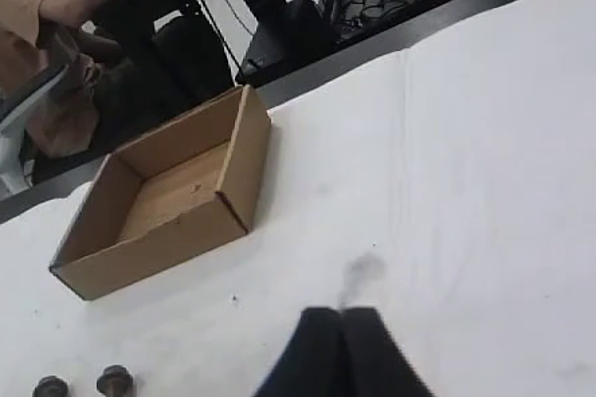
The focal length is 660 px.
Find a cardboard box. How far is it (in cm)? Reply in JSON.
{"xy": [172, 196], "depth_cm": 56.6}
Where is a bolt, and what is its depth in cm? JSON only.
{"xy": [50, 393], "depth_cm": 41.5}
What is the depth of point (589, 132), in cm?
36.4
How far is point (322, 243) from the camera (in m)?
0.409
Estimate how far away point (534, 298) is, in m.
0.299
